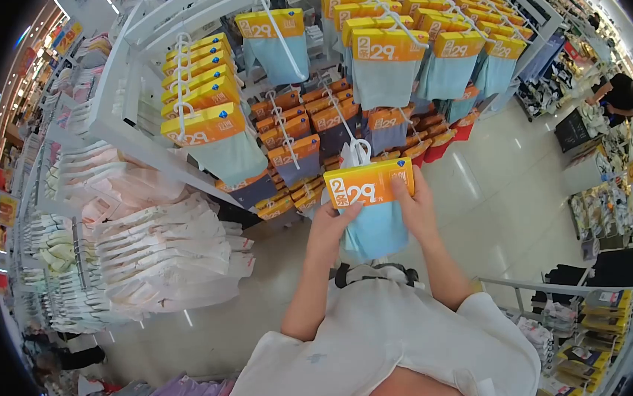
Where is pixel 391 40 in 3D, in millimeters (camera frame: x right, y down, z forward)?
(124, -272, 309)

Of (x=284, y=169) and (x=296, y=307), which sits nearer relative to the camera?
(x=296, y=307)

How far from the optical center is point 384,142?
0.683 m

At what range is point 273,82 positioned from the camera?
0.529 metres

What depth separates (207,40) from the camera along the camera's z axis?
1.104ft

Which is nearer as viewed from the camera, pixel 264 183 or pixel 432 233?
pixel 432 233

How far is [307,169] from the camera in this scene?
670 millimetres

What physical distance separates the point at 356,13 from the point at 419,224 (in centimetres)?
41.8

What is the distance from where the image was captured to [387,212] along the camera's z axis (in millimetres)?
358

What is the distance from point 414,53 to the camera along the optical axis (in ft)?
1.095

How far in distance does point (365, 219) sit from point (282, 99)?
0.439m

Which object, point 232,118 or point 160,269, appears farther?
point 160,269

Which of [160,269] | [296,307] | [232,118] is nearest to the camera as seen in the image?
[232,118]

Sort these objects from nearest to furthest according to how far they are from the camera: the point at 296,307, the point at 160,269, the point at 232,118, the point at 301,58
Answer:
the point at 232,118, the point at 296,307, the point at 301,58, the point at 160,269

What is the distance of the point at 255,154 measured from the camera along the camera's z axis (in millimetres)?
418

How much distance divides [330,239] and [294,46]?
408 millimetres

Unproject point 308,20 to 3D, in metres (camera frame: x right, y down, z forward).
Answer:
(-0.030, -0.475, 0.477)

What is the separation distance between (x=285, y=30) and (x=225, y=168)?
1.030 feet

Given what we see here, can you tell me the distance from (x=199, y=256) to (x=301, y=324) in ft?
1.270

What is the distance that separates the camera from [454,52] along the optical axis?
33.9 centimetres

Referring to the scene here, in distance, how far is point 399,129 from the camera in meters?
0.651

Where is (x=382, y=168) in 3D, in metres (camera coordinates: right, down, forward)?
(0.097, -0.044, 0.327)

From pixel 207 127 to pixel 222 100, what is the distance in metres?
0.053
